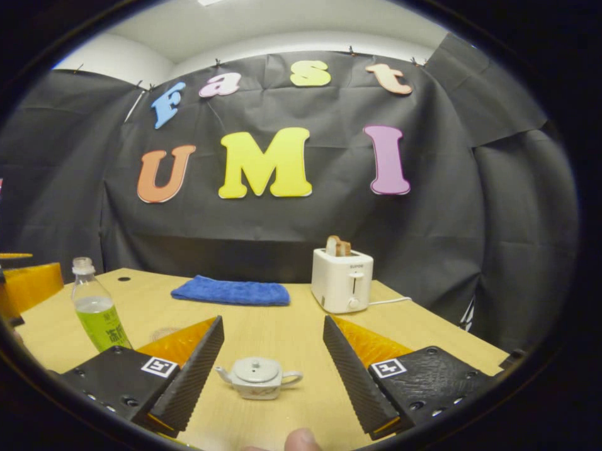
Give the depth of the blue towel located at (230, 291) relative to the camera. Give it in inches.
21.7 in.
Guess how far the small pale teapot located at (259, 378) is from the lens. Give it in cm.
15.9 cm.
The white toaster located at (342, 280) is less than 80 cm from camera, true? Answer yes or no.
Yes.
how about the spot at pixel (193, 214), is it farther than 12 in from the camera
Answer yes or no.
Yes.
